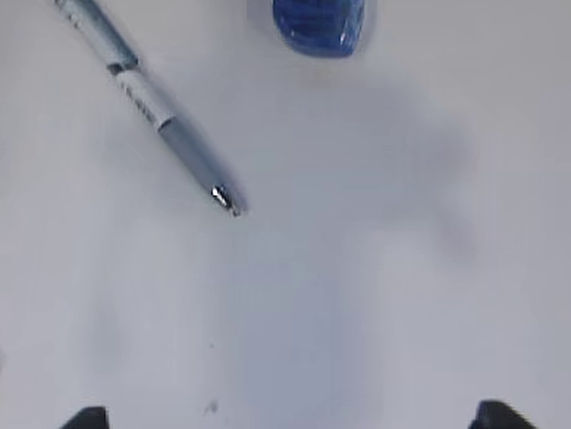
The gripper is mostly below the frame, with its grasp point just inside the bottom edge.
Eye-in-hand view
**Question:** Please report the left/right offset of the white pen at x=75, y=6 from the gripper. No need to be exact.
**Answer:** Roughly 96 mm to the left.

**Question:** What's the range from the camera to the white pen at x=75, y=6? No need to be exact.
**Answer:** Close to 351 mm.

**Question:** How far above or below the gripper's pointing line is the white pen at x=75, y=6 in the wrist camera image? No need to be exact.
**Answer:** Nudge it 45 mm up.

